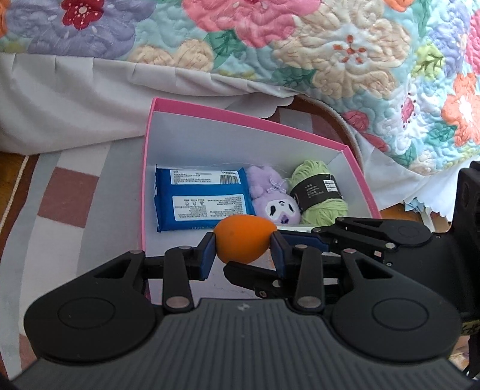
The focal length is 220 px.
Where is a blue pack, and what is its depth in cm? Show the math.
Position in the image: (190, 199)
Endpoints: (154, 200), (249, 194)
Size in pixels = sqrt((249 - 154)^2 + (200 - 194)^2) = 95 px
True size ≈ 11.7 cm
Depth = focal length * true size / size in pixels = 220 * 11.7 / 95 = 27.1 cm
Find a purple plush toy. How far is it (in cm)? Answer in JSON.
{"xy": [267, 187], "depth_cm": 29.4}
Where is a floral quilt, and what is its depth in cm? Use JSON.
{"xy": [397, 67], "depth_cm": 19.5}
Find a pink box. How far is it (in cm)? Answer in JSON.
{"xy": [185, 134], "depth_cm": 23.8}
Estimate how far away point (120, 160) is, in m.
0.256
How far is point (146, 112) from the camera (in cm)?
25.1
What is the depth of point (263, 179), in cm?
29.7
